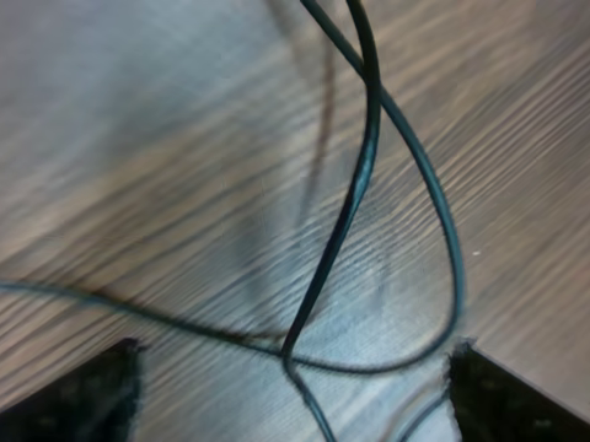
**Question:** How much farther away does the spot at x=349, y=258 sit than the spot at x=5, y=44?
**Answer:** 1.9 inches

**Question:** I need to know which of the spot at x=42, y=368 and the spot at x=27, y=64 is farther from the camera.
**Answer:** the spot at x=42, y=368

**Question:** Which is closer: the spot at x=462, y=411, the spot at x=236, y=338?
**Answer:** the spot at x=462, y=411

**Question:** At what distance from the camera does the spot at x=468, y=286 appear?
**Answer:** 8.5 inches

